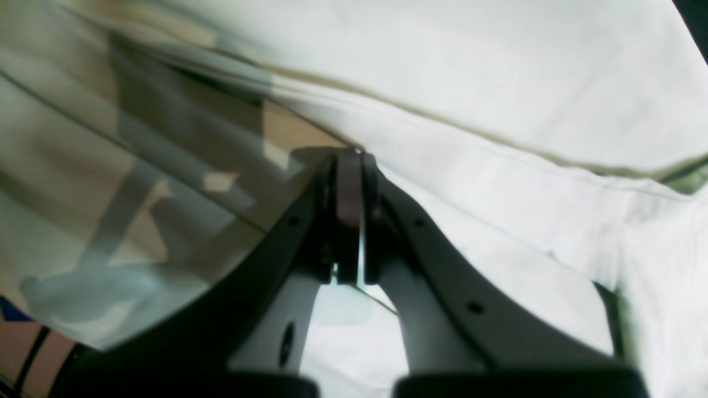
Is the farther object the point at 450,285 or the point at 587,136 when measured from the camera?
the point at 587,136

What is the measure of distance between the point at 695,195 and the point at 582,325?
0.269ft

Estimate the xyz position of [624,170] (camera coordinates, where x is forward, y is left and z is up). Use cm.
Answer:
(12.7, -11.4, 1.2)

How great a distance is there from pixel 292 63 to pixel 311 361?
13.7cm

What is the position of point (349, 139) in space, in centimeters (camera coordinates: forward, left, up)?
(11.1, 0.2, 2.2)

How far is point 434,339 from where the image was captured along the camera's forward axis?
2.57 inches

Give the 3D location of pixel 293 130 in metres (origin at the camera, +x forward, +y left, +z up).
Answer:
(0.108, 0.022, 0.024)

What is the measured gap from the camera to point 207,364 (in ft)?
0.148

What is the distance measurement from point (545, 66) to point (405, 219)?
0.078 meters

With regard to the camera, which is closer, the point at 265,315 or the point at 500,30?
the point at 265,315

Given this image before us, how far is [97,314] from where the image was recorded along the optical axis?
13.0 cm

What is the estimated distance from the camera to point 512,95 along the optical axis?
11.0 cm

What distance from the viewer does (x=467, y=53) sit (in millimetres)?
102

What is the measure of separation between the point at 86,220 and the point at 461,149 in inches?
5.65

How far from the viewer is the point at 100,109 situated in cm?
9.8

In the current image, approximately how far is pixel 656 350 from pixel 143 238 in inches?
10.97

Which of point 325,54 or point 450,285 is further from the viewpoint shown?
point 325,54

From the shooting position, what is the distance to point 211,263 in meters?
0.126

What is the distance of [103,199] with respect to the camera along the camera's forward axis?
4.32 inches

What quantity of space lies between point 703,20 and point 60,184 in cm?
23.4

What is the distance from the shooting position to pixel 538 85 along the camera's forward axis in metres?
0.109
